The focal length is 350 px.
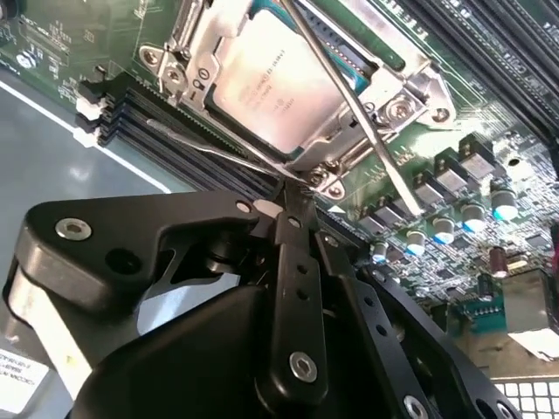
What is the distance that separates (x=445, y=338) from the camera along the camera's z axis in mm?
97

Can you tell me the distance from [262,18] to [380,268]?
0.451 ft

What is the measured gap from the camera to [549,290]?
0.484ft

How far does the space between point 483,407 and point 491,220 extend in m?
0.08

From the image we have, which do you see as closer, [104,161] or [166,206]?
[166,206]

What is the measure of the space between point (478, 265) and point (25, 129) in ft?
0.73

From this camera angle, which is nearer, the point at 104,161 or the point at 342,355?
the point at 342,355

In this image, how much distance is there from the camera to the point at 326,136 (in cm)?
12.9

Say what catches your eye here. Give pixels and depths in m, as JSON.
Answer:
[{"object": "cpu cover", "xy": [390, 80], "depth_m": 0.105}]

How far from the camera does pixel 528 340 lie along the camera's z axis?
0.14m

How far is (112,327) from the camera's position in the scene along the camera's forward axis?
66 mm

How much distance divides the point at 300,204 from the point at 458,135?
64 millimetres

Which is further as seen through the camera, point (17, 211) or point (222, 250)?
point (17, 211)

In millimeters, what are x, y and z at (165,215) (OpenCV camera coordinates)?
(-29, 2, 89)

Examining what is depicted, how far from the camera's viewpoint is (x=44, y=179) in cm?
15.7

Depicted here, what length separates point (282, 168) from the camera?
0.495 ft

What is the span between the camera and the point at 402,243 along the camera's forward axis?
0.554ft

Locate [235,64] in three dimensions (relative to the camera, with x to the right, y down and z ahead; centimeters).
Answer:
(-1.5, -4.9, 11.7)
